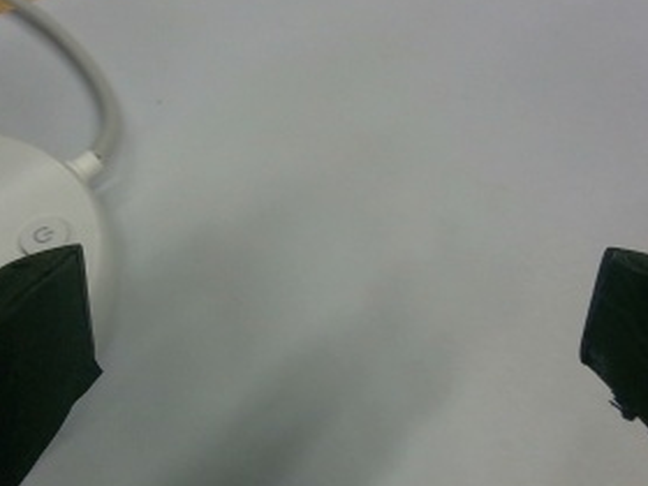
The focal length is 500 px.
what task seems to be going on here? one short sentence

The gripper is over a pale surface near a white corded device, possibly to press its button, but the task isn't clear.

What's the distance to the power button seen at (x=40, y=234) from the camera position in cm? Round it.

16

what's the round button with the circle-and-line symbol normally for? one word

Power

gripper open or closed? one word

Open

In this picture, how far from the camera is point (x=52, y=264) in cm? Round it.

8

